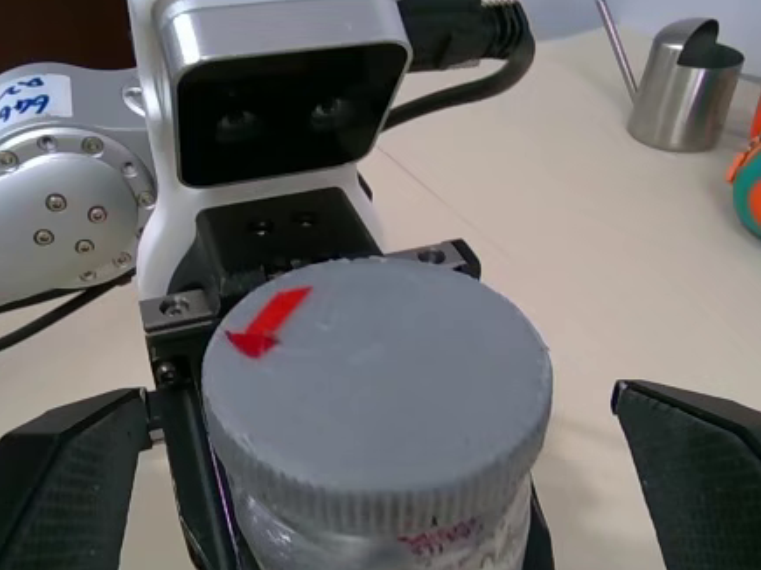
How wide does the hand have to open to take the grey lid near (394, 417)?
Approximately 4.2 cm.
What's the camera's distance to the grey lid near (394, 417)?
It's roughly 8.1 cm from the lens.
